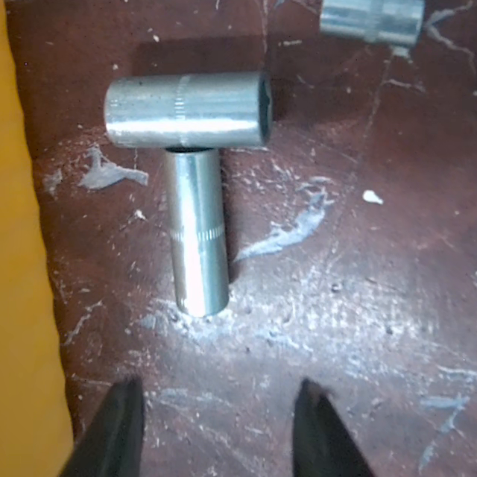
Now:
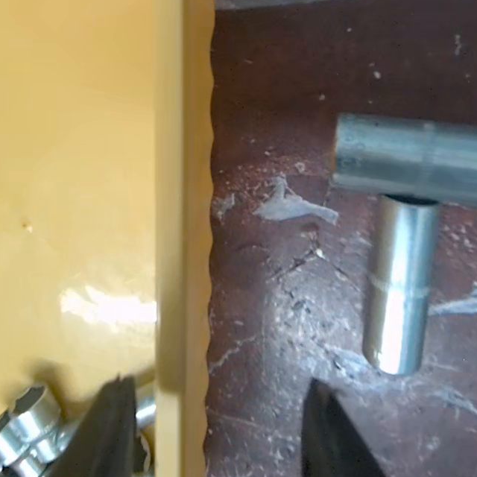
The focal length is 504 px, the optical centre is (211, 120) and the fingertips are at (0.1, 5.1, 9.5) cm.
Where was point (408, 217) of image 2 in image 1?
[186, 166]
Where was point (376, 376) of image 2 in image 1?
[206, 324]
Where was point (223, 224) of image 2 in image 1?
[57, 199]
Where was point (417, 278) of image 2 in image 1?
[205, 223]
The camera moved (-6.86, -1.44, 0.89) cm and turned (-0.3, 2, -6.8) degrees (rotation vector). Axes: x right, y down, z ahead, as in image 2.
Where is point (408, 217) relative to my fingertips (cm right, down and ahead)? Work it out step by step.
Same point in image 1: (186, 166)
Lens distortion: small
Without the rotation = (186, 166) rotated by (0.3, -2, 6.8) degrees = (163, 159)
Parallax in x = 163 - 408 = -245 px
Pixels from centre = 163 - 211 = -48 px
Depth = (focal length * move right - pixels from centre * move ahead) / parallax = (504 * (-6.86) - (-48) * 0.89) / (-245) = (-3457.44 - (-42.72)) / (-245) = -3414.72 / (-245) = 13.9 cm
Right of the camera ≈ 5.5 cm
Down from the camera ≈ 2.5 cm
Offset = (right, down, depth) - fingertips = (5.5, 2.5, 13.9) - (0.1, 5.1, 9.5) = (5.4, -2.6, 4.4) cm
Would the fingertips close on that exact spot? no
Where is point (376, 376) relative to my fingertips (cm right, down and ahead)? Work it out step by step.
Same point in image 1: (206, 324)
Lens distortion: small
Without the rotation = (206, 324) rotated by (0.3, -2, 6.8) degrees = (164, 318)
Parallax in x = 164 - 376 = -212 px
Pixels from centre = 164 - 211 = -47 px
Depth = (focal length * move right - pixels from centre * move ahead) / parallax = (504 * (-6.86) - (-47) * 0.89) / (-212) = (-3457.44 - (-41.83)) / (-212) = -3415.61 / (-212) = 16.1 cm
Right of the camera ≈ 5.3 cm
Down from the camera ≈ 7.7 cm
Offset = (right, down, depth) - fingertips = (5.3, 7.7, 16.1) - (0.1, 5.1, 9.5) = (5.2, 2.6, 6.6) cm
Would the fingertips close on that exact spot? no
